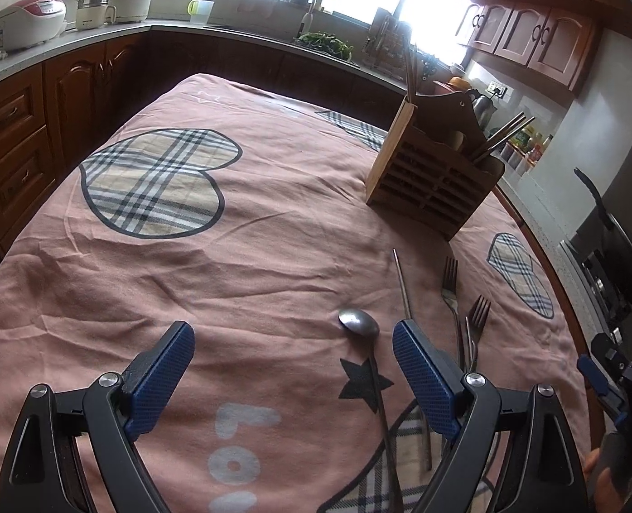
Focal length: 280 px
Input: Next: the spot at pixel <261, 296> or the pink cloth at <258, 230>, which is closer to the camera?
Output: The spot at pixel <261, 296> is closer.
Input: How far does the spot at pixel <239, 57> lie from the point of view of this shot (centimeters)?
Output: The spot at pixel <239, 57> sits about 104.0 centimeters away.
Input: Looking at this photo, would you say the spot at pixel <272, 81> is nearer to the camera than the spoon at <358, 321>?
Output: no
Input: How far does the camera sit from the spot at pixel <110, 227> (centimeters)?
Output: Depth: 17.9 centimeters.
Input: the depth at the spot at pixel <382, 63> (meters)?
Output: 1.368 meters.
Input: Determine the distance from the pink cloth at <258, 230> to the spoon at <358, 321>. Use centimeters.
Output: ~11.5 centimeters
